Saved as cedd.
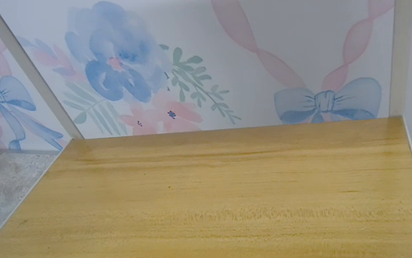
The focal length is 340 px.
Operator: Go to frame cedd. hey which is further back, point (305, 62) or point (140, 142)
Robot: point (305, 62)
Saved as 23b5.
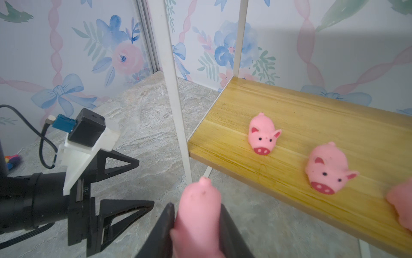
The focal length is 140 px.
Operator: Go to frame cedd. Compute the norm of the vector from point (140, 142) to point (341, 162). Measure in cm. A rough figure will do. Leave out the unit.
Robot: 17
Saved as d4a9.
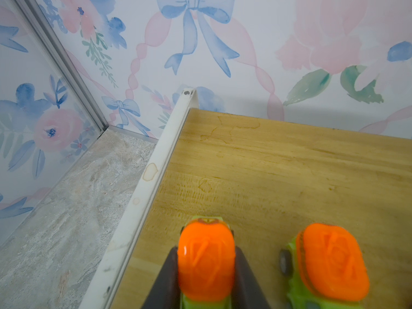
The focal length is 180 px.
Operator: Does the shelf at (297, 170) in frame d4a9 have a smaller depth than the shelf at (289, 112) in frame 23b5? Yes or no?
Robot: Yes
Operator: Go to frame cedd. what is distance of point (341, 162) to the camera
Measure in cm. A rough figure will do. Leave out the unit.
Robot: 22
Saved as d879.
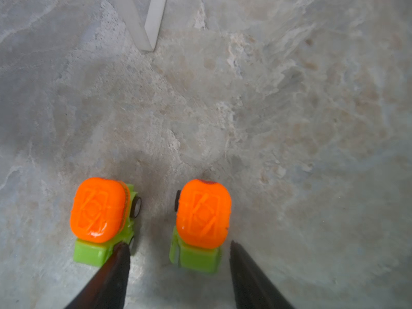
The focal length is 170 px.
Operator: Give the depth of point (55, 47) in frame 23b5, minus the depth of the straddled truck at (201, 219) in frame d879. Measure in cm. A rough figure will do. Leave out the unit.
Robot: 35
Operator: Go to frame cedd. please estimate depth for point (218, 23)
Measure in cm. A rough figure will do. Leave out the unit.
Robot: 45
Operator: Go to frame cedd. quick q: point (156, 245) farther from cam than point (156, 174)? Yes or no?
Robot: No
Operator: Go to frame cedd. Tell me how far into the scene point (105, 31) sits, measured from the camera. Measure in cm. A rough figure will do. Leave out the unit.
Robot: 53
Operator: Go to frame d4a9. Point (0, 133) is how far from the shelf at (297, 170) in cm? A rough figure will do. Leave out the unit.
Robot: 64
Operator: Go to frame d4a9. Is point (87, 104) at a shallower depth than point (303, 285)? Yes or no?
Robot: No
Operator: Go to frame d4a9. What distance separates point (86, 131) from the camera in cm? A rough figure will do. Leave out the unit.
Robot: 66
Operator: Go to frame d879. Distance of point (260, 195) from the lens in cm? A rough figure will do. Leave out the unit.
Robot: 12
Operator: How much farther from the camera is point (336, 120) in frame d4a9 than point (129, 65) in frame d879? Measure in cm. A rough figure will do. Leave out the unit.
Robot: 24
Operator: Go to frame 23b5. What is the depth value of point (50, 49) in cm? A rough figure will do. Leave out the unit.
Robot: 43
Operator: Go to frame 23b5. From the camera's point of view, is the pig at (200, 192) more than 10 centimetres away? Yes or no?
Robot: No
